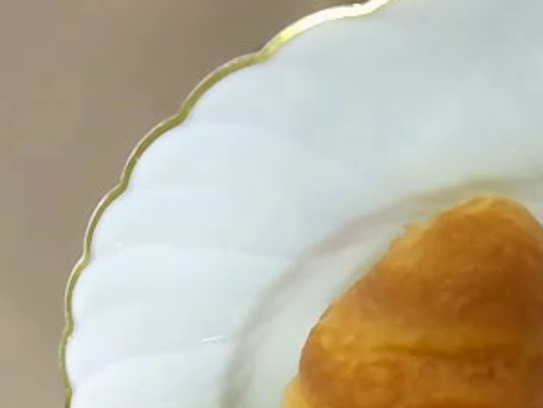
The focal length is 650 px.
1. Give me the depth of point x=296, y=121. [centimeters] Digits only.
11.6
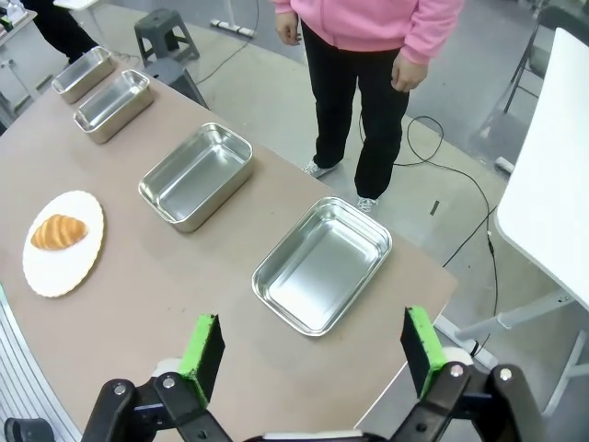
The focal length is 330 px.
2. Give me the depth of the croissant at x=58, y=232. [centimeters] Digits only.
50.7
